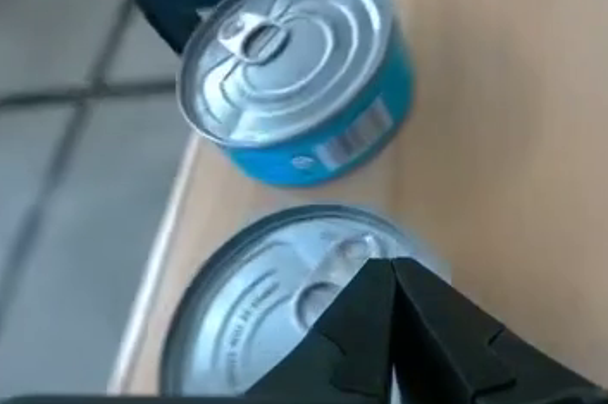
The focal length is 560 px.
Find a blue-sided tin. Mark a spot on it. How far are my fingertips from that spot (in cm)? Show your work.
Where the fingertips would meet: at (396, 286), depth ≈ 11.0 cm
Blue-sided tin: at (297, 83), depth ≈ 18.5 cm
Ahead = object depth − fingertip depth = 18.5 − 11.0 = 7.5 cm
Right of the fingertips ≈ -2.6 cm
Down from the fingertips ≈ -5.4 cm
Total distance = √(ahead² + right² + down²) = √(7.5² + (-2.6)² + (-5.4)²) = 9.6 cm
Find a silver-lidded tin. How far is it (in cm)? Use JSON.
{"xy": [240, 306], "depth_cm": 15.1}
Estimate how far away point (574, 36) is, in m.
0.193
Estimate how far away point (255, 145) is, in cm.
18.0
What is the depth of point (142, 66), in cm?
177.7
